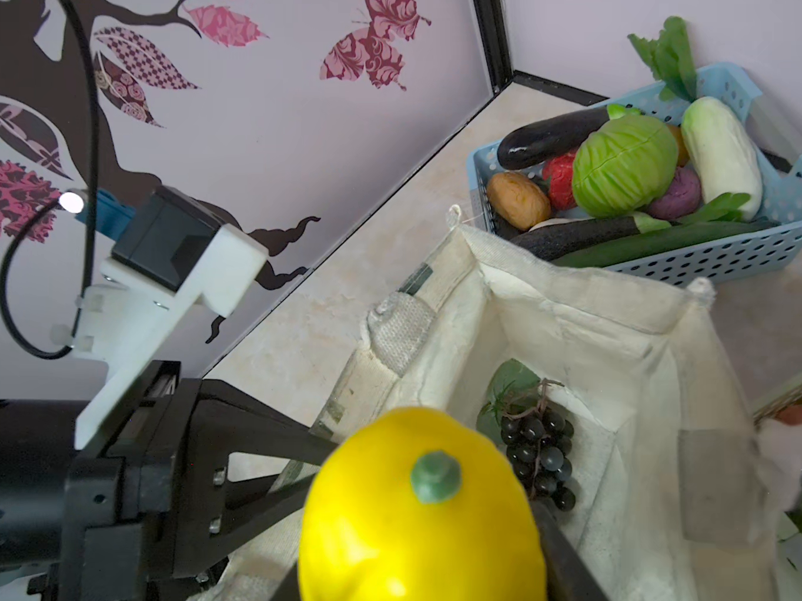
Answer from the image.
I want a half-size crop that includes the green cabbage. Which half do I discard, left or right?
left
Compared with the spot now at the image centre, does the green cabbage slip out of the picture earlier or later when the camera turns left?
earlier
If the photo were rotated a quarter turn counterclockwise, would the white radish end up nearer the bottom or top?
top
